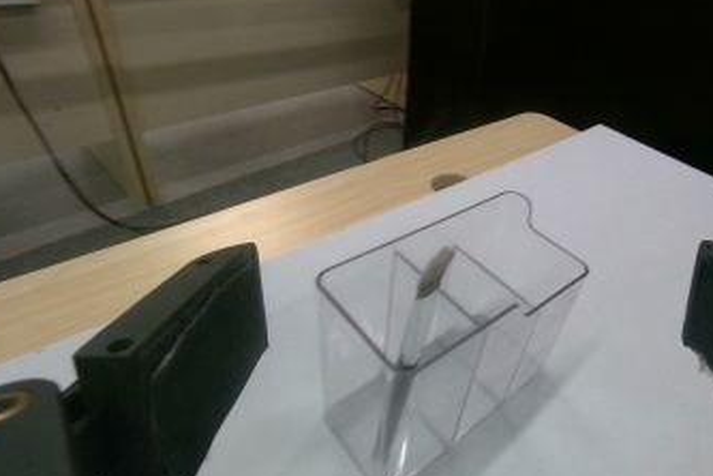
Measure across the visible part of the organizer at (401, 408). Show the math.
Actual span ≈ 14.5 cm
Edge pixels: (325, 407), (545, 236)
Span in pixels = sqrt((545 - 325)^2 + (407 - 236)^2) = 279 px
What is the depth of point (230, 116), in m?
1.683
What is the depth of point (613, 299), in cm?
34.7
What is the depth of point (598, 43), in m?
1.113
